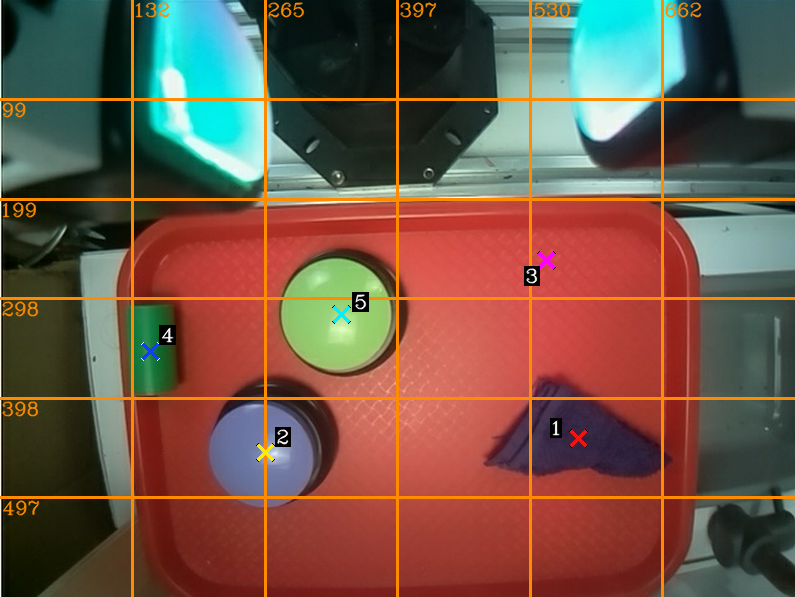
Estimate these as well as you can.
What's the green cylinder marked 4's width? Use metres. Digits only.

0.030

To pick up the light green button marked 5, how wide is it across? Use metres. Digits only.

0.071

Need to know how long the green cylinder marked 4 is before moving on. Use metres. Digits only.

0.062

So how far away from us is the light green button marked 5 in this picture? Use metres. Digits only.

0.258

